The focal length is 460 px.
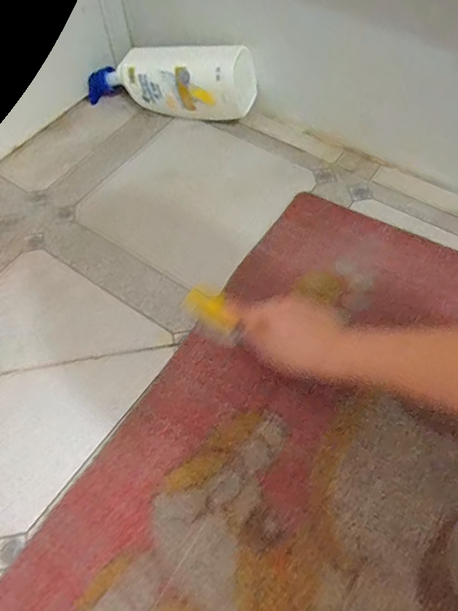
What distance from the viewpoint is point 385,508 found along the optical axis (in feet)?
1.332

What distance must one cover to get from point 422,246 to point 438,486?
0.916 ft

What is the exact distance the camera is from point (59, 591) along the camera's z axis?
385 millimetres

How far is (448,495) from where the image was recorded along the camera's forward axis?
0.407 metres

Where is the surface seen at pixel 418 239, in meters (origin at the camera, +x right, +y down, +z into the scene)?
(0.233, -0.081, 0.563)

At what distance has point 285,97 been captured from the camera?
67.0cm

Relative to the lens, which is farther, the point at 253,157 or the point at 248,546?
the point at 253,157

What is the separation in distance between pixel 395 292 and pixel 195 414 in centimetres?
26.5

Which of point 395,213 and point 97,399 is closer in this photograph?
point 97,399

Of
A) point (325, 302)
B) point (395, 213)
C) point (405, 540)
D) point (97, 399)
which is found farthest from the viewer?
point (395, 213)

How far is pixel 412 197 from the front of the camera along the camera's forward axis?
59.7cm

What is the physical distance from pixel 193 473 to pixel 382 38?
50.9 centimetres

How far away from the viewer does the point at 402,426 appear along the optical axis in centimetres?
43.9

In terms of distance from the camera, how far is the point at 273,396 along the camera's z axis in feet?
1.512

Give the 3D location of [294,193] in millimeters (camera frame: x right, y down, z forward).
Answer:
(87, -149, 607)

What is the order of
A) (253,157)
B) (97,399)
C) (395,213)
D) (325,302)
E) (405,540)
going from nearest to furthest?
(405,540), (97,399), (325,302), (395,213), (253,157)

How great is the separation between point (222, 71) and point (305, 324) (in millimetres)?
373

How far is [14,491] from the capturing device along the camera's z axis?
43.1cm

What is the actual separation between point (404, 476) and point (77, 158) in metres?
0.581

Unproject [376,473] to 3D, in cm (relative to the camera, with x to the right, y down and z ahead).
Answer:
(13.5, 15.4, 42.0)

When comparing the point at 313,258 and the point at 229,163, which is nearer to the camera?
the point at 313,258

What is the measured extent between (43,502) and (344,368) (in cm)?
30.1

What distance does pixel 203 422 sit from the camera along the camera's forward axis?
454 millimetres
